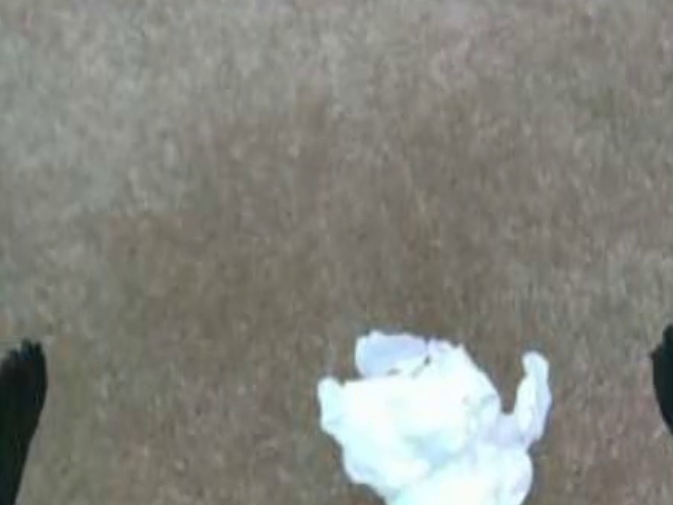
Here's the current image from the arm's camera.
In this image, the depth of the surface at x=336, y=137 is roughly 32.6cm.
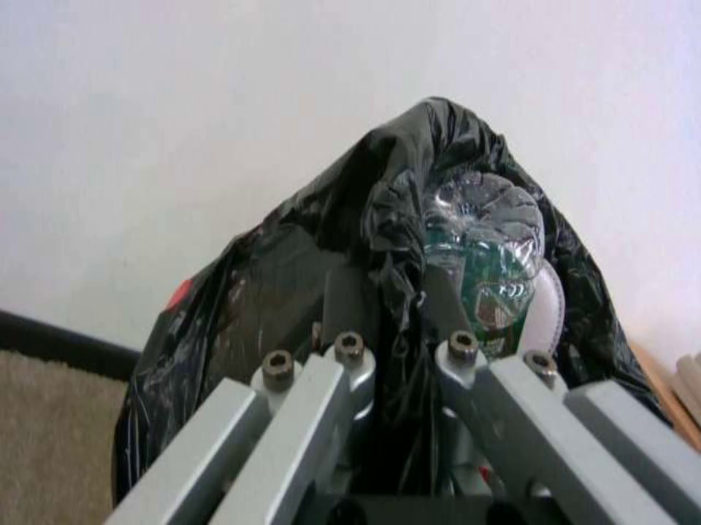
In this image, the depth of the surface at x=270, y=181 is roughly 39.9cm.
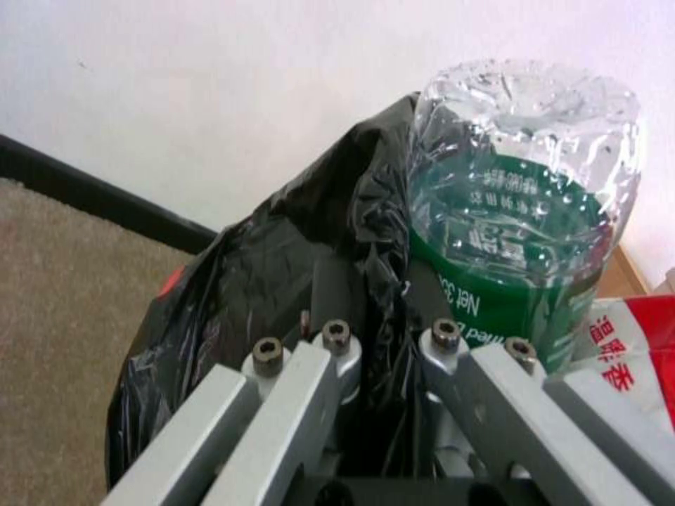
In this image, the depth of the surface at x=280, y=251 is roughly 13.7cm.
